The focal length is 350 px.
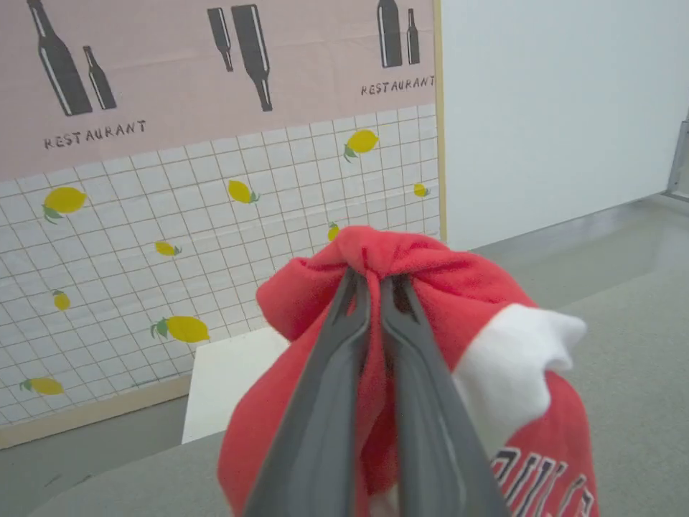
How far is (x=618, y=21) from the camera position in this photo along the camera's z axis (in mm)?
977

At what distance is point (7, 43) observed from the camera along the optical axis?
0.54m

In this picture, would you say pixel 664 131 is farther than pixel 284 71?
Yes

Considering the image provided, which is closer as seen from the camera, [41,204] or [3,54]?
[3,54]

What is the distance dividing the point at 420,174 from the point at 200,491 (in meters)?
0.73

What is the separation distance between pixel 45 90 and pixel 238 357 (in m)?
0.63

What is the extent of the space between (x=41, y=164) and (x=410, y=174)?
28.95 inches

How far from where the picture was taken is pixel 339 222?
2.672 feet

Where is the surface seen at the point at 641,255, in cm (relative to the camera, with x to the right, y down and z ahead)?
(105.2, -0.8, 115.6)

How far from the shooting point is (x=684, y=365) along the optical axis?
37.3 cm

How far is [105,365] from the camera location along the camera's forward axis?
33.36 inches

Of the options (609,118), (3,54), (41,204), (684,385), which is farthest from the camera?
(609,118)

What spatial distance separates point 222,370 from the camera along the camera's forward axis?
2.660 ft

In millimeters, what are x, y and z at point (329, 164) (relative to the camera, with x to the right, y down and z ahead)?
(-31, -210, 770)

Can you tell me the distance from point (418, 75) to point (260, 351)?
2.368 ft

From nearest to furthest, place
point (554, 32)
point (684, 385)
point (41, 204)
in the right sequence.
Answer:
point (684, 385) < point (41, 204) < point (554, 32)

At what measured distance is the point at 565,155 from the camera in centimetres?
114.8

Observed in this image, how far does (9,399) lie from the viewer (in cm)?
82.3

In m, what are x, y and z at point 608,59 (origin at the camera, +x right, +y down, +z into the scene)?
(0.849, -0.641, 1.026)

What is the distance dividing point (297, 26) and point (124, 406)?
3.207 feet

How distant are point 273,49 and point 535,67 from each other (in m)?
0.79

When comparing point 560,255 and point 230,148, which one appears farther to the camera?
point 560,255

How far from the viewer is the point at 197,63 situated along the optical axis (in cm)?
62.4
